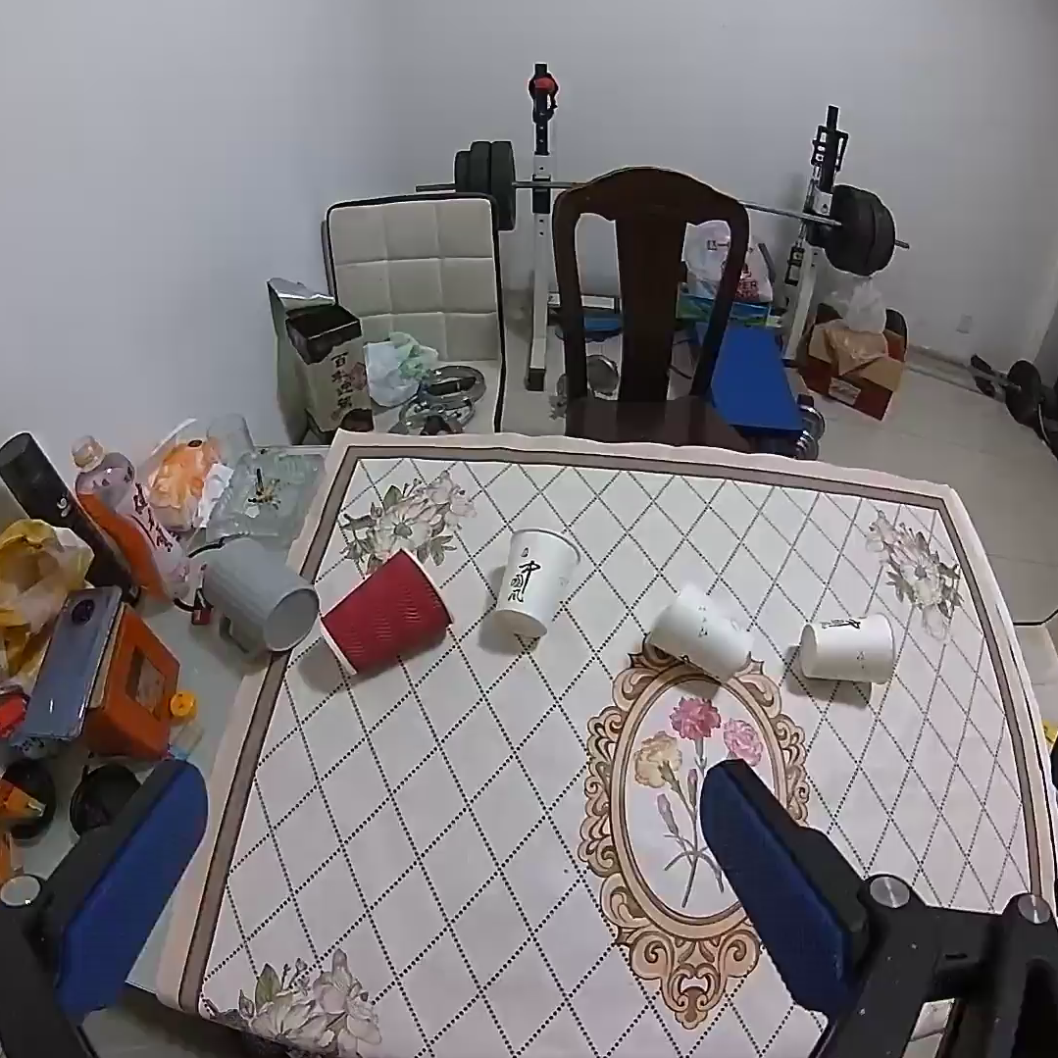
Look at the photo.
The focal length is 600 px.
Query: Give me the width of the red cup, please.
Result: 113 millimeters.
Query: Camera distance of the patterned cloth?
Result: 505 millimeters.
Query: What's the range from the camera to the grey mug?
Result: 567 millimeters.
